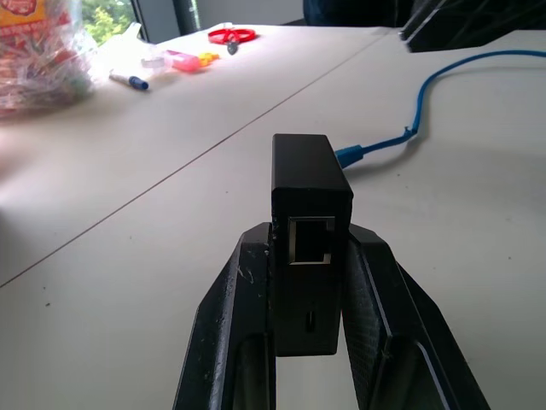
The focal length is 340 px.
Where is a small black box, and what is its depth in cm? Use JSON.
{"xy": [311, 194], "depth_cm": 8.0}
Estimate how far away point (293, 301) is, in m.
0.088
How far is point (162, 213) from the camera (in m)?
0.214
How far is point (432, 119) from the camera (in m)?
0.272
